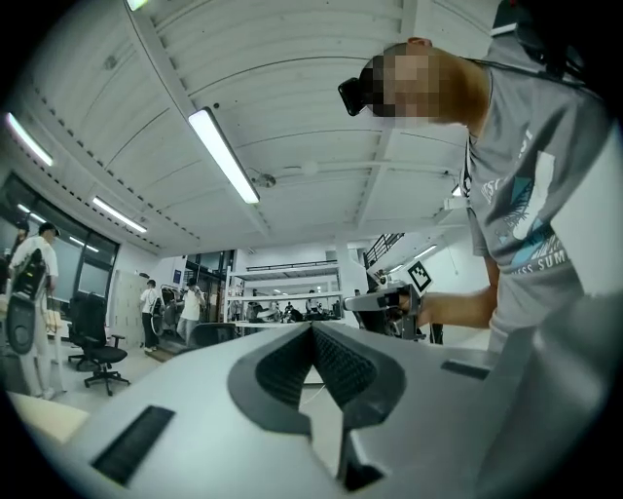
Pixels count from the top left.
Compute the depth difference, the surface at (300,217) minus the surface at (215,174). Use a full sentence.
Seen from the camera, the surface at (300,217) lies further off than the surface at (215,174) by about 1.44 m.
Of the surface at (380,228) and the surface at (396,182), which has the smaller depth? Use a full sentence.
Weighing the surface at (380,228) against the surface at (396,182) for camera distance, the nearer is the surface at (396,182).
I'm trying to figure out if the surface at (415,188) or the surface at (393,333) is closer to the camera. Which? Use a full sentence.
Depth-wise, of the surface at (415,188) and the surface at (393,333), the nearer is the surface at (393,333).
